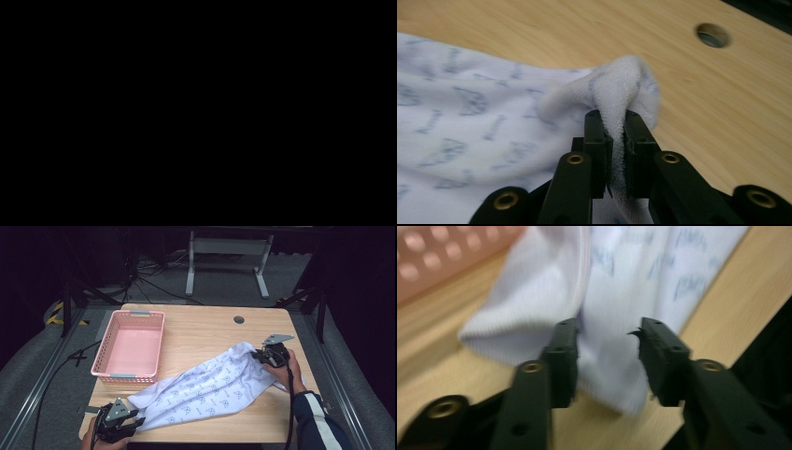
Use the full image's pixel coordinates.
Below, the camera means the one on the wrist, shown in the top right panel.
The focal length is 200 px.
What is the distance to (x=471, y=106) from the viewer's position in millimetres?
188

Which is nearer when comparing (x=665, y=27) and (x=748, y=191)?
(x=748, y=191)

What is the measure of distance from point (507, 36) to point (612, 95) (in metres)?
0.185

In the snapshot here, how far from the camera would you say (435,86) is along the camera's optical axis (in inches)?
7.37

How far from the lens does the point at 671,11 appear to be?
0.954ft

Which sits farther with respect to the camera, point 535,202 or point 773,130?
point 773,130

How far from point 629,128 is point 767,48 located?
11.59 inches

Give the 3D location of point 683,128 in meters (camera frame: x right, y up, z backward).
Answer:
(0.089, -0.017, -0.202)

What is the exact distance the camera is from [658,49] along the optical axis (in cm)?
25.3

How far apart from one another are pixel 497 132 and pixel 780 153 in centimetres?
27.0

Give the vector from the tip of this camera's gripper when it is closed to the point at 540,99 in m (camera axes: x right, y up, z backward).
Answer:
(-0.060, 0.018, -0.080)

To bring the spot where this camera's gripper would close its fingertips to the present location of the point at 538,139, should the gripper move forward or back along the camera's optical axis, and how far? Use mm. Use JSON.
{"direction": "forward", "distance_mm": 65}

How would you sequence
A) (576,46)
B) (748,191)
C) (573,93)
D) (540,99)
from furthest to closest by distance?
(576,46) → (540,99) → (573,93) → (748,191)

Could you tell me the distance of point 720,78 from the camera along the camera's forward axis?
0.238 m

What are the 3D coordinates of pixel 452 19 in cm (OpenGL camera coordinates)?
(-17.4, 11.3, -24.7)

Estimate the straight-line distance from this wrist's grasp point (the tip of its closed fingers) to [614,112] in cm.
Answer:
0.7

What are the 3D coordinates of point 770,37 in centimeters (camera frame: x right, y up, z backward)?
(24.5, 10.2, -27.9)

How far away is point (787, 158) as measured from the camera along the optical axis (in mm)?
196

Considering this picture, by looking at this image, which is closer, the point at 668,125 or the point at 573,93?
the point at 573,93

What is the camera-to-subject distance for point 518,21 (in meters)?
0.256

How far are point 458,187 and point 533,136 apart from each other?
68 millimetres

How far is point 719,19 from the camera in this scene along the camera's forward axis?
0.955 ft

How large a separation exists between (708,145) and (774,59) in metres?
0.171

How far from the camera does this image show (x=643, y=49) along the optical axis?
9.85 inches

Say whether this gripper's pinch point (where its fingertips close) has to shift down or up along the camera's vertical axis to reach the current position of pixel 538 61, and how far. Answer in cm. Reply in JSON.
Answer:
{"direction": "up", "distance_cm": 6.4}

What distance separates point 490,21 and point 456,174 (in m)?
0.187

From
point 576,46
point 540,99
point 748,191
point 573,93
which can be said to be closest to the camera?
point 748,191
